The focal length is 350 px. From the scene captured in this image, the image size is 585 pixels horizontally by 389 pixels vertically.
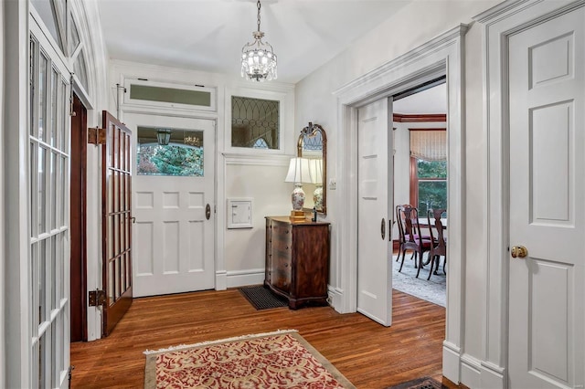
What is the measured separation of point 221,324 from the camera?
316cm

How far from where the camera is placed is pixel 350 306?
11.3ft

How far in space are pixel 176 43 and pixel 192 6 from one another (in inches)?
29.9

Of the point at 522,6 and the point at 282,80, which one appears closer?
the point at 522,6

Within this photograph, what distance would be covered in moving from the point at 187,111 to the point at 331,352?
3032 mm

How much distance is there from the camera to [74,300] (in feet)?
9.04

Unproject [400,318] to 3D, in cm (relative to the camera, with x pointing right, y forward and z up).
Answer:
(103, 333, -118)

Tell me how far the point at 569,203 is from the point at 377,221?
1631 mm

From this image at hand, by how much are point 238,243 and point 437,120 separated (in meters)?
4.84

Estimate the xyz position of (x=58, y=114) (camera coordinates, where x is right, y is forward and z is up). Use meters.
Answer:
(-1.14, 1.71, 0.39)

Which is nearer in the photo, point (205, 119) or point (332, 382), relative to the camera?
point (332, 382)

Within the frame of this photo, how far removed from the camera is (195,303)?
3746mm

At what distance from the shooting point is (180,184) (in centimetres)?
410

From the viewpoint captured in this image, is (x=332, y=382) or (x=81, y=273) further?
(x=81, y=273)

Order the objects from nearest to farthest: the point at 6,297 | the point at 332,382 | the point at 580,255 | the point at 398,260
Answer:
the point at 6,297, the point at 580,255, the point at 332,382, the point at 398,260

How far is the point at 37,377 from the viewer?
1.42 m

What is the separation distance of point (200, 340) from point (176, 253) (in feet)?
4.90

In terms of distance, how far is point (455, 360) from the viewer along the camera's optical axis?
2225 millimetres

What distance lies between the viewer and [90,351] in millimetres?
2627

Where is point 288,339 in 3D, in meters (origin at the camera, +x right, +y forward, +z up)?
(-0.03, 2.81, -1.16)

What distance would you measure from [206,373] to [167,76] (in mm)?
3219

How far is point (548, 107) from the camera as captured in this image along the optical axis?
5.88ft

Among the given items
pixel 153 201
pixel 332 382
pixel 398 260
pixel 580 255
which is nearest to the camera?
pixel 580 255
